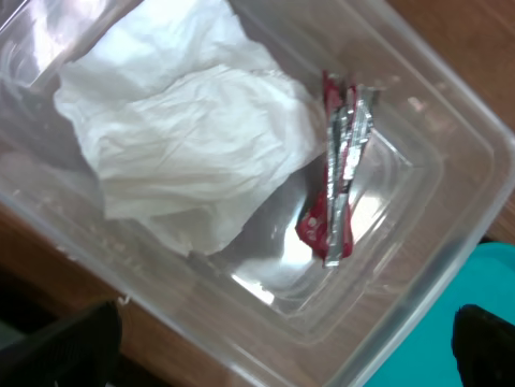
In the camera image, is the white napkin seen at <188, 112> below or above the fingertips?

above

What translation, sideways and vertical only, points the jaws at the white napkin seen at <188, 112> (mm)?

left by 66, up by 20

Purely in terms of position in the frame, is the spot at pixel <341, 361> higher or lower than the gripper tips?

lower

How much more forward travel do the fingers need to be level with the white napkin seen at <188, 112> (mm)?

158

